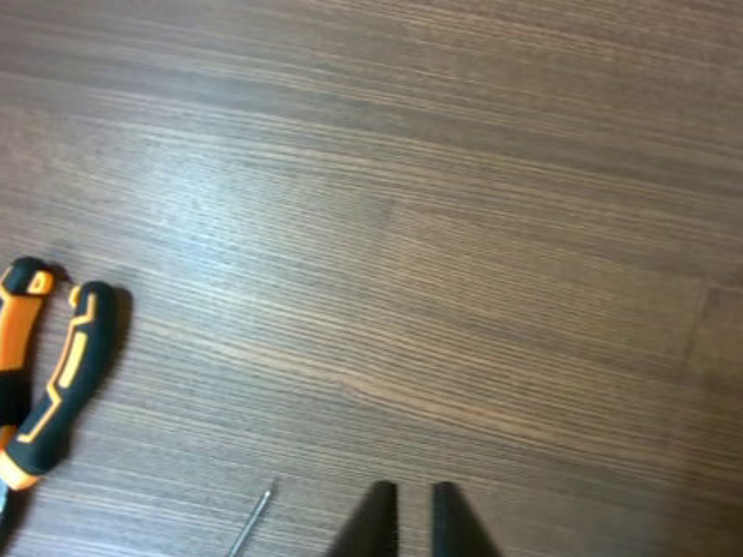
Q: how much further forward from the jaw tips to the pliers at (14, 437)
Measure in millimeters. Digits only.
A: 132
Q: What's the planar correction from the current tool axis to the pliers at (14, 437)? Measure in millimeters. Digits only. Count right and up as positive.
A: [-188, -94]
